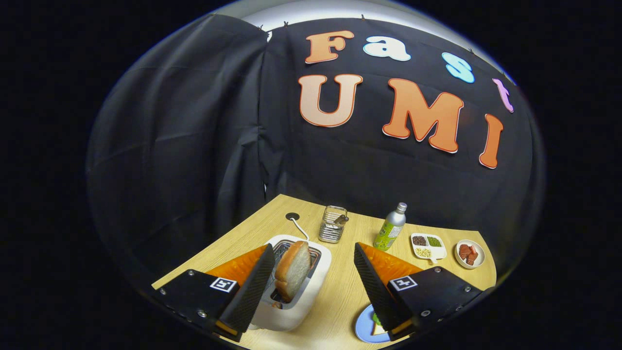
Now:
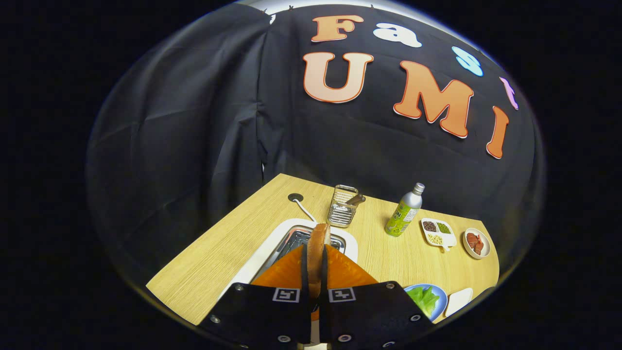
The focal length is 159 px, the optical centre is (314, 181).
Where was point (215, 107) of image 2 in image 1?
[219, 131]
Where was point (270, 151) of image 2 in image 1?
[272, 173]
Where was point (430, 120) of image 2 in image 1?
[419, 139]
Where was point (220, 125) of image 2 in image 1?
[225, 148]
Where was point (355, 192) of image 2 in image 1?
[344, 212]
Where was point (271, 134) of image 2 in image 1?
[272, 156]
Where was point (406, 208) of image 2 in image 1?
[390, 226]
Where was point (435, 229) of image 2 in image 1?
[425, 243]
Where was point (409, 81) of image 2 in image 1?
[397, 101]
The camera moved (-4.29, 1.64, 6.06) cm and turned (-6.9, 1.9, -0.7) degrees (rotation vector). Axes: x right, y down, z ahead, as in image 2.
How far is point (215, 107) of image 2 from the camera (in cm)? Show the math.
In image 1: (219, 131)
Lens distortion: too large to triangulate
Estimated depth ≈ 53.9 cm
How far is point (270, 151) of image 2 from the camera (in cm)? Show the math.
In image 1: (272, 173)
Lens distortion: small
With the camera's turn undone = (272, 173) rotated by (6.9, -1.9, 0.7) degrees = (266, 153)
Disparity in x = 266 − 270 = -4 px, too small to triangulate
Estimated depth ≈ 91.6 cm
